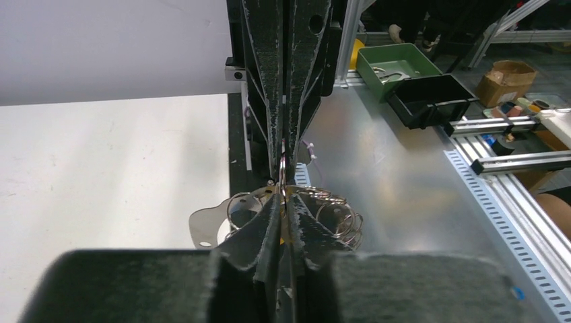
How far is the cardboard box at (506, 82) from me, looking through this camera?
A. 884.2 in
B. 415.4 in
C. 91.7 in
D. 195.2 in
C
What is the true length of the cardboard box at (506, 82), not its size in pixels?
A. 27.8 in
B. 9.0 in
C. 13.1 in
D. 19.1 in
D
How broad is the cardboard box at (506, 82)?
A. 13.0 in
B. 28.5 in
A
